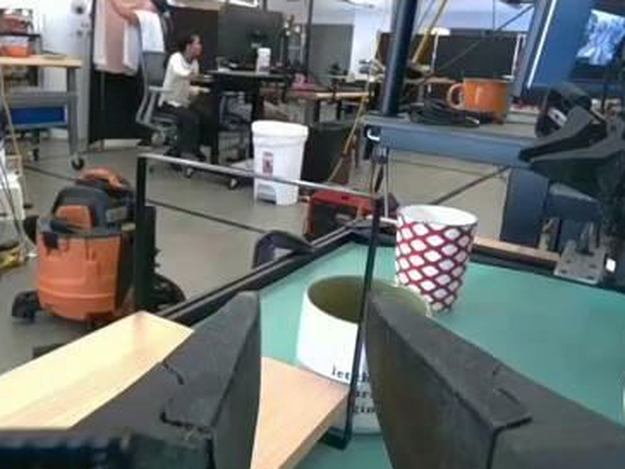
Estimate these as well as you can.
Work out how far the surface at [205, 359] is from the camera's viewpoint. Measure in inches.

The camera is 2.9 inches from the surface at [205, 359].

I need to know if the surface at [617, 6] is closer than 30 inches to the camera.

No

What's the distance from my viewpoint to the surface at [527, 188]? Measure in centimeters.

96.9 centimeters, roughly.

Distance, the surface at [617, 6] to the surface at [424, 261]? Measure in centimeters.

Estimated: 70.5 centimeters.

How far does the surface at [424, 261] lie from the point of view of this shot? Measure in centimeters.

The surface at [424, 261] sits about 59.2 centimeters away.

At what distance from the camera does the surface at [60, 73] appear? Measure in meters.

I'd say 4.067 meters.

